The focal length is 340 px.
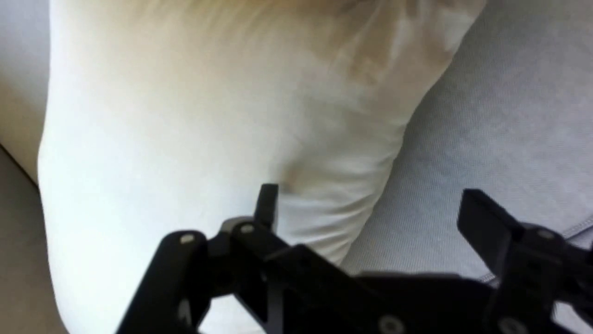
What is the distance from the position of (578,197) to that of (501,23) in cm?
12.8

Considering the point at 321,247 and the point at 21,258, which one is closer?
the point at 321,247

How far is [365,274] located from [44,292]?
1.609 ft

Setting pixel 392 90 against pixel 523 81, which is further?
pixel 523 81

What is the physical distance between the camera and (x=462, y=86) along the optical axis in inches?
9.34

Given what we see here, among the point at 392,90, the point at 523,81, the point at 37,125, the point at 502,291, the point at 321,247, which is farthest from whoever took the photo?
the point at 37,125

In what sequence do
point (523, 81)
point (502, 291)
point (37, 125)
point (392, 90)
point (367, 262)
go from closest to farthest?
point (502, 291), point (392, 90), point (523, 81), point (367, 262), point (37, 125)

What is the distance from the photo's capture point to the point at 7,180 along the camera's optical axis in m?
0.484

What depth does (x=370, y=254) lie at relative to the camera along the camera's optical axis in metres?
0.301

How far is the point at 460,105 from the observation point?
0.242 meters

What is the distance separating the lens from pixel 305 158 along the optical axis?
15.8 centimetres

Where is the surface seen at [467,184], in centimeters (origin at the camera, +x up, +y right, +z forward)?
(-1.2, 12.5, 25.4)

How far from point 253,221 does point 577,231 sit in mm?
240

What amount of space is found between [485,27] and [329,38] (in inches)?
5.48

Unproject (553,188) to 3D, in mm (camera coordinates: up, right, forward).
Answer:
(-14, 175, 235)

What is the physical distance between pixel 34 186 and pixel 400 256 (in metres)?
0.521

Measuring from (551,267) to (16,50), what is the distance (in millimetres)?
528

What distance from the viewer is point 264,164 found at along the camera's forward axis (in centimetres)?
16.5

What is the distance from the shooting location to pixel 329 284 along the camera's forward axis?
0.274 ft

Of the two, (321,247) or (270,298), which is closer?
(270,298)

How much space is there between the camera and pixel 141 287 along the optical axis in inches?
3.46

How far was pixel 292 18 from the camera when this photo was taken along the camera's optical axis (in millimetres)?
151

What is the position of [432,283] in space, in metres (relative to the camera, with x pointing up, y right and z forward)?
(-0.032, 0.036, 0.093)
